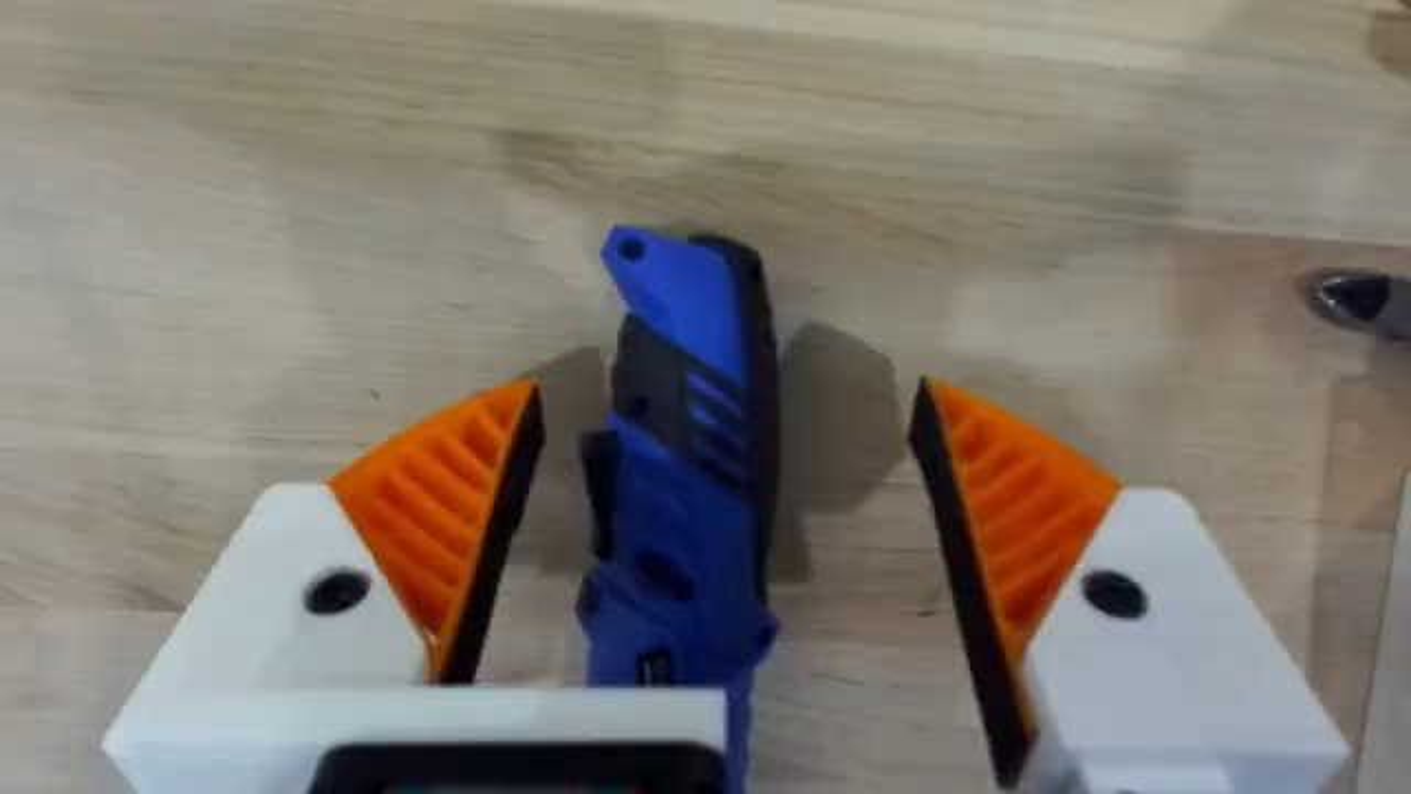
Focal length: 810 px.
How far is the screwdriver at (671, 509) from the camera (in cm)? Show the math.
True size ≈ 4.9 cm
Edges: (592, 507), (775, 512)
Apparent size = √((775 - 592)² + (512 - 507)²) = 183 px
Depth = focal length × true size / apparent size = 810 × 4.9 / 183 = 21.7 cm
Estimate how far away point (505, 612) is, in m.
0.251
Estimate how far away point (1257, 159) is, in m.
0.257
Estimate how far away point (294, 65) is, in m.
0.235
